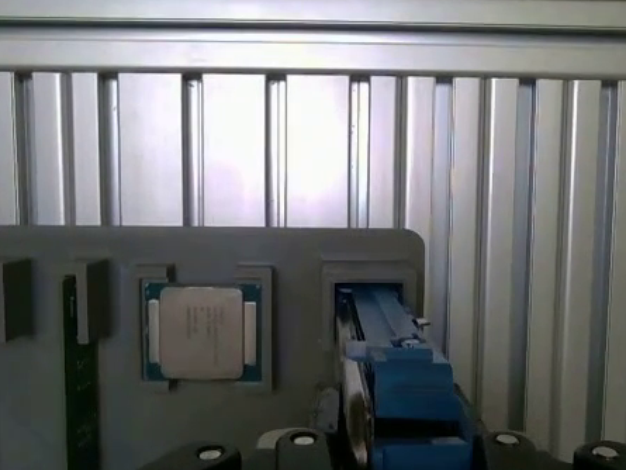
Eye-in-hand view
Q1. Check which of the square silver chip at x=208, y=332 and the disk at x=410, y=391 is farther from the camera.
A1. square silver chip

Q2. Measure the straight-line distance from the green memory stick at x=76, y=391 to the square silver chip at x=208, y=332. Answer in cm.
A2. 6.5

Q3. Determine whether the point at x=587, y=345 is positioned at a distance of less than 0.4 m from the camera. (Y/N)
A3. Y

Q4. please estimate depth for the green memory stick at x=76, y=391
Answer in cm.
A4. 25.5

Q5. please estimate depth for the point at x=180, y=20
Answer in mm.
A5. 263

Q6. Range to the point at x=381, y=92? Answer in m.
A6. 0.263

